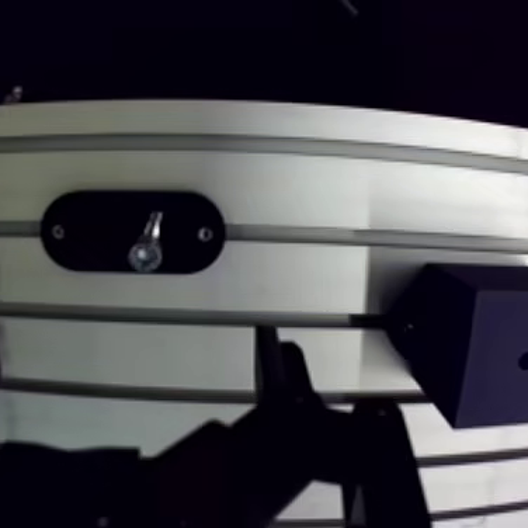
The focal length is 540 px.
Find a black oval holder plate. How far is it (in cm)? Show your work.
Pixel: (94, 221)
Edges: (41, 232), (225, 232)
Apparent size = 225 − 41 = 184 px
Physical size ≈ 10.3 cm
Depth = focal length × physical size / apparent size = 540 × 10.3 / 184 = 30.2 cm
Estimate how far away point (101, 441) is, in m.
0.332
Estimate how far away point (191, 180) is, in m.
0.296
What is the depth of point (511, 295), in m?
0.236
